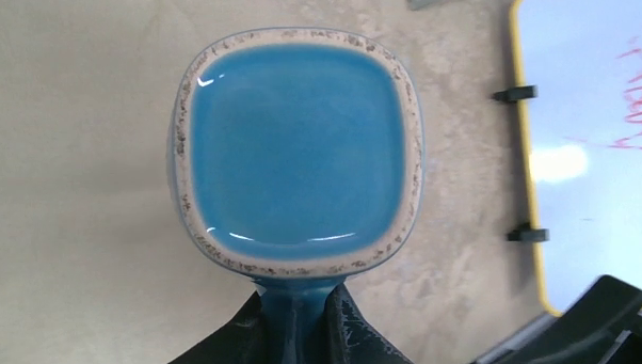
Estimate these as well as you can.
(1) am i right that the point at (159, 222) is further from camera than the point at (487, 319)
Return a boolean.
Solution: False
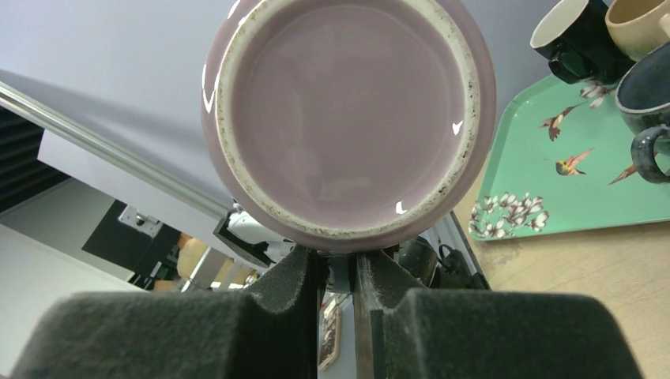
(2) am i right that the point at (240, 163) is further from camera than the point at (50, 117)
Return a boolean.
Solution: False
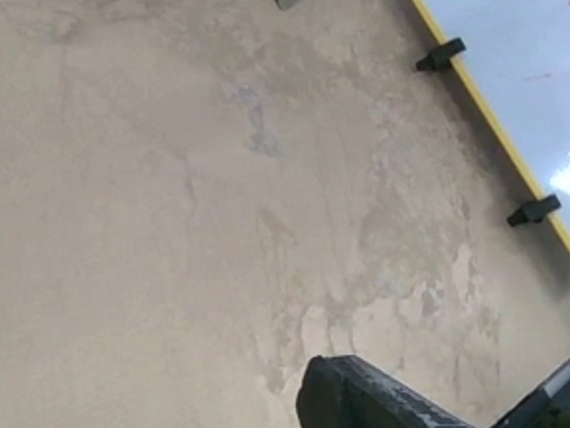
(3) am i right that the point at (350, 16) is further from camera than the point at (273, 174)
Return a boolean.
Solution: True
